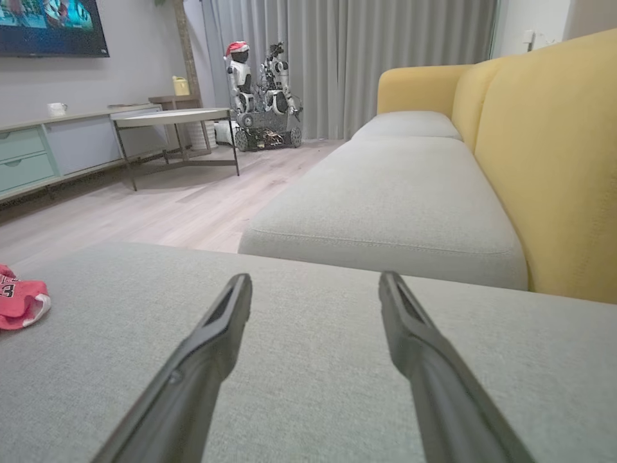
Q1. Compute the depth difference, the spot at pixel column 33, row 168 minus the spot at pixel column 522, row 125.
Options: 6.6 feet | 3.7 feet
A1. 3.7 feet

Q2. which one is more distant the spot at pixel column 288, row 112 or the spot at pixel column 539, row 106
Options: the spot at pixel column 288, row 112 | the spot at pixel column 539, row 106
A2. the spot at pixel column 288, row 112

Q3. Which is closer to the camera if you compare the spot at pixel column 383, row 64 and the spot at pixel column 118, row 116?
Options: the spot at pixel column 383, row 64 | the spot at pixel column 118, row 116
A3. the spot at pixel column 118, row 116

